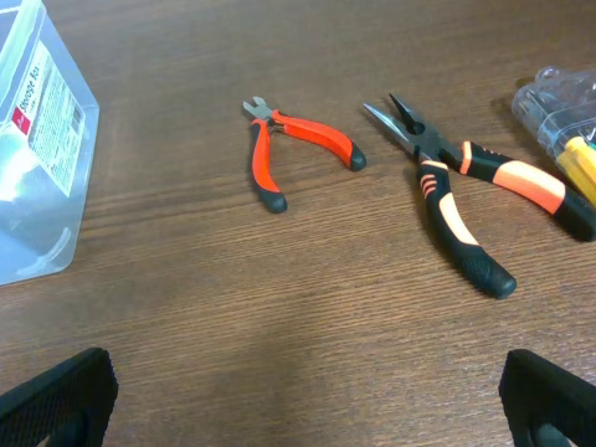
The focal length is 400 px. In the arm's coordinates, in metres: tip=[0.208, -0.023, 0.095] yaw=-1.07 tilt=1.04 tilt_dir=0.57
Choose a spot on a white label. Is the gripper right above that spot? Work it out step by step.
White label: at (49, 119)
Where the gripper would land: (332, 434)
Gap right in the image ≈ -0.170 m
Gap up in the image ≈ 0.167 m
Image right, in the arm's axes = (cos(yaw), sin(yaw)) = (cos(-1.07), sin(-1.07)) = (0.480, -0.877)
Image up, in the arm's axes = (-sin(yaw), cos(yaw)) = (0.877, 0.480)
Move = gap right × image right + gap up × image up = -0.170 × (0.480, -0.877) + 0.167 × (0.877, 0.480) = (0.065, 0.229) m
Goal = tip + move = (0.208, -0.023) + (0.065, 0.229) = (0.273, 0.206) m
Distance to move = √(0.065² + 0.229²) = 0.238 m
Lined up (within 0.02 m)? 0.238 ≥ 0.02, so no
